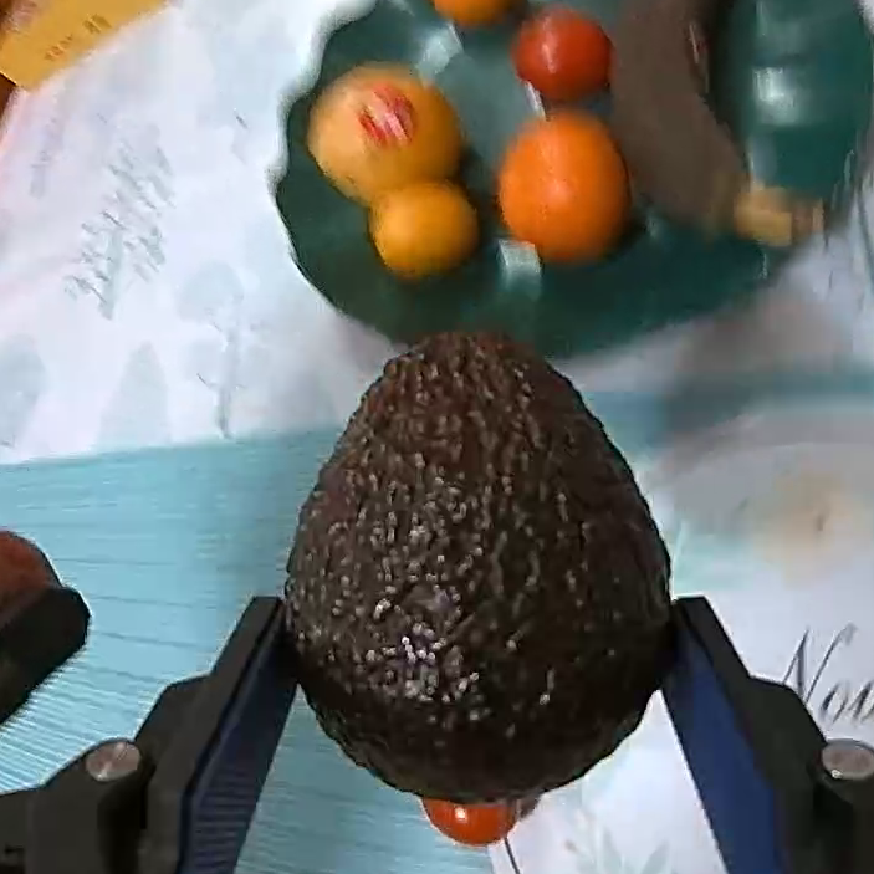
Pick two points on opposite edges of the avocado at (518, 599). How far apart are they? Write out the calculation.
Actual size ~ 5.7 cm
Opposite edges: (313, 486), (662, 678)
Size in pixels = sqrt((662 - 313)**2 + (678 - 486)**2) = 398 px
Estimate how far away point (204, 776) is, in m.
0.07
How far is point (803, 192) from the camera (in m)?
0.20
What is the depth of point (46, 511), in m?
0.34
